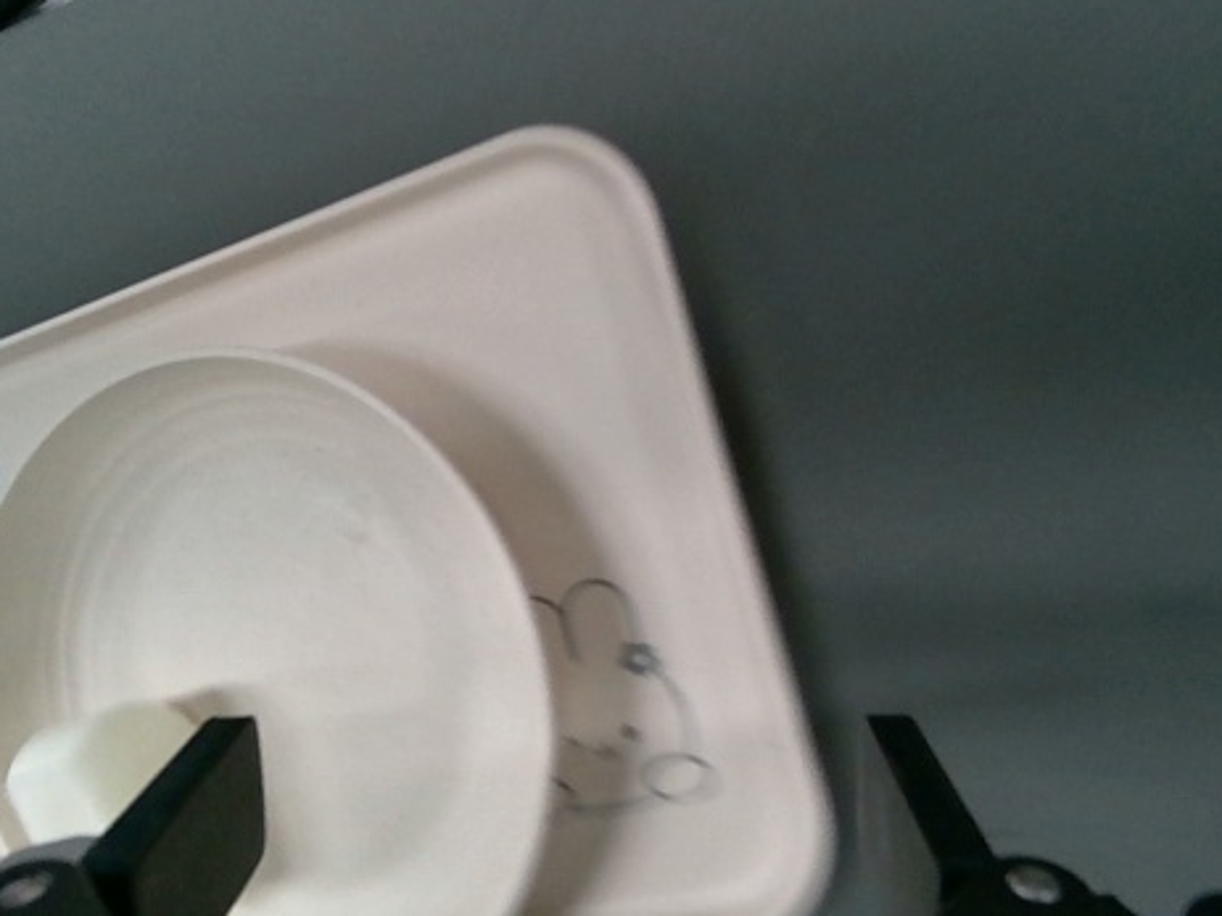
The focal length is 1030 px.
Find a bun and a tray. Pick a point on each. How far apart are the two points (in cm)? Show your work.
Bun: pixel (88, 772), depth ~ 32.0 cm
Tray: pixel (629, 362), depth ~ 27.9 cm
Offset in the image plane ~ 21.3 cm
Depth offset = 32.0 - 27.9 = 4.1 cm
Total distance = sqrt(offset in the image plane**2 + depth offset**2) = sqrt(21.3**2 + 4.1**2) = 21.7 cm
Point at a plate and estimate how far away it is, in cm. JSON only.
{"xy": [259, 547], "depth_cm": 31.7}
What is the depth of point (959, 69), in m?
0.256
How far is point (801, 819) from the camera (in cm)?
26.5
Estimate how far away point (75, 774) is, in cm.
32.0
